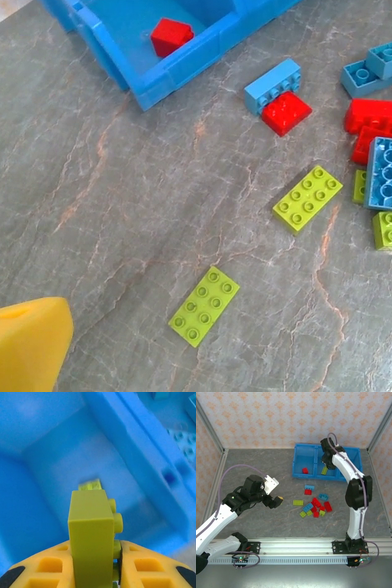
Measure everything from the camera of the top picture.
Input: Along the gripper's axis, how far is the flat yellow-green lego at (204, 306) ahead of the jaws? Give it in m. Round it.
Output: Roughly 0.15 m ahead of the tips.
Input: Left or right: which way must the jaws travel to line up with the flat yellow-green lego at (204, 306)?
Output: That's left.
